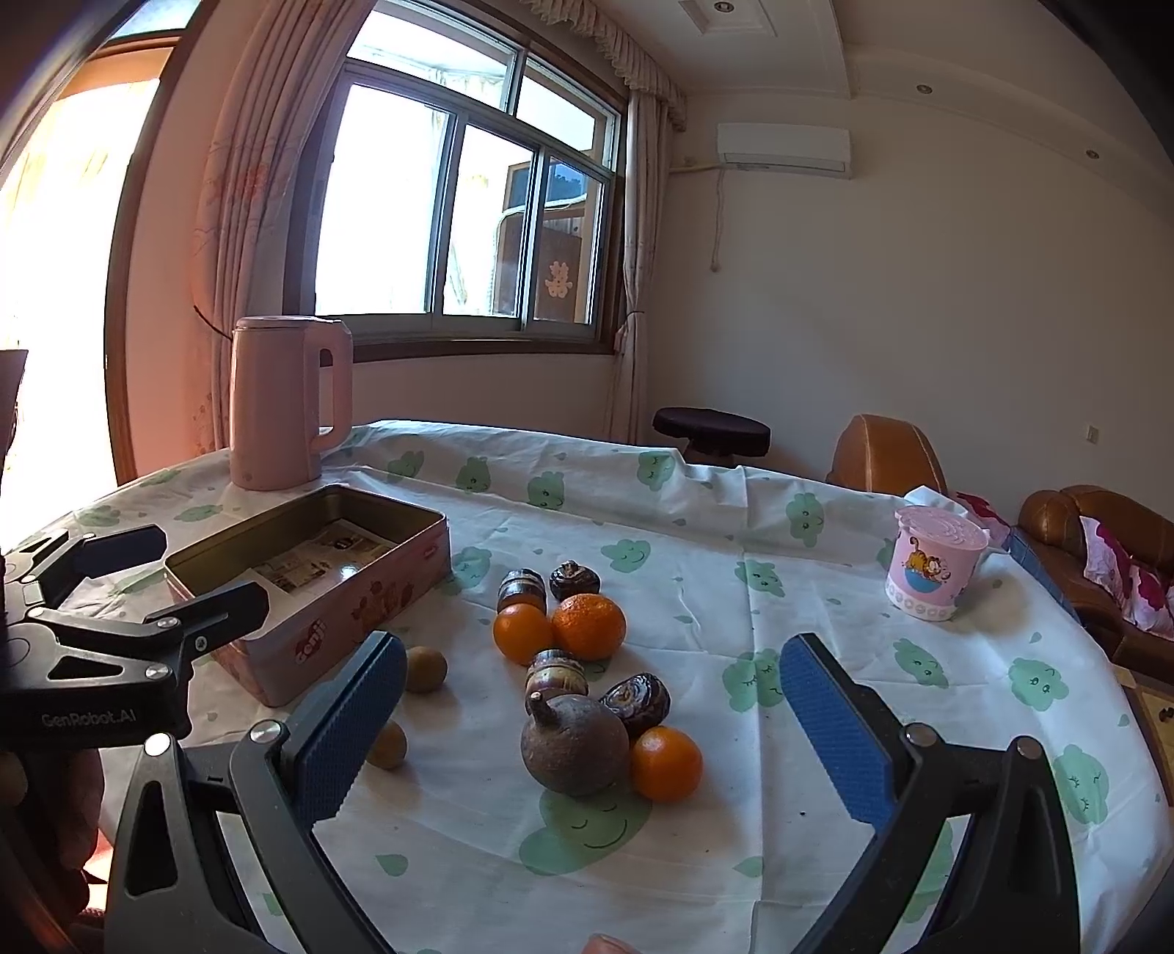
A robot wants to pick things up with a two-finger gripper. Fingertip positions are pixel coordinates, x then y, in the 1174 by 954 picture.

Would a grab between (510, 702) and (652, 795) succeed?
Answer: Yes

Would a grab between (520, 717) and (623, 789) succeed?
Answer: Yes

